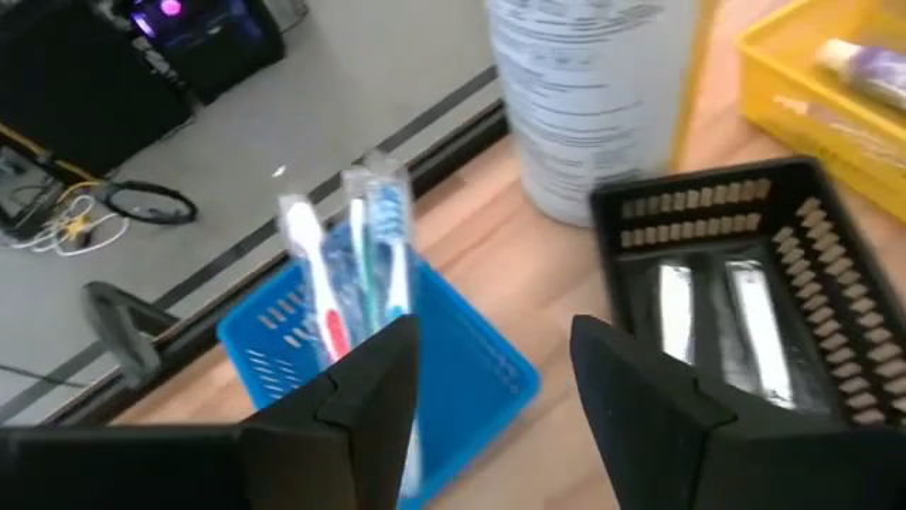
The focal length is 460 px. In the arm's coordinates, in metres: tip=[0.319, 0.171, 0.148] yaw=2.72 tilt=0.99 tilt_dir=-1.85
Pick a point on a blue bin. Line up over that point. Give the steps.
Blue bin: at (467, 371)
Spot straight below the gripper: (544, 471)
Gap right in the image ≈ -0.036 m
Gap up in the image ≈ 0.052 m
Image right, in the arm's axes = (cos(yaw), sin(yaw)) = (cos(2.72), sin(2.72)) = (-0.912, 0.409)
Image up, in the arm's axes = (-sin(yaw), cos(yaw)) = (-0.409, -0.912)
Move = gap right × image right + gap up × image up = -0.036 × (-0.912, 0.409) + 0.052 × (-0.409, -0.912) = (0.012, -0.062) m
Goal = tip + move = (0.319, 0.171) + (0.012, -0.062) = (0.331, 0.109) m
Length of the move = √(0.012² + (-0.062)²) = 0.063 m
Lined up already (within 0.02 m)? 0.063 ≥ 0.02, so no
